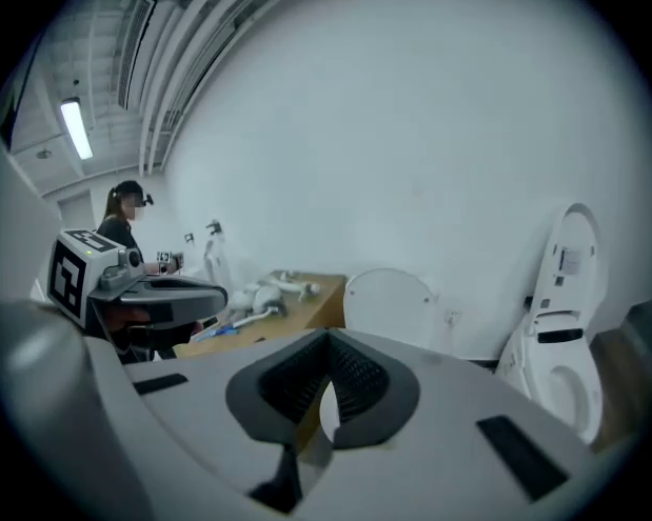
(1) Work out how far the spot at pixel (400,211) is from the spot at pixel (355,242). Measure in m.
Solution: 0.268 metres
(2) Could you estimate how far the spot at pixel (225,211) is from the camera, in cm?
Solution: 128.1 centimetres
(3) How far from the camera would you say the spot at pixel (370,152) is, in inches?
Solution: 22.9 inches
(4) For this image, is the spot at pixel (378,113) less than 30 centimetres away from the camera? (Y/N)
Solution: N
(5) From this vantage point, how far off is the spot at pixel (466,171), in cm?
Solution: 43.1 centimetres
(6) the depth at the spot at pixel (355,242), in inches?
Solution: 31.2 inches
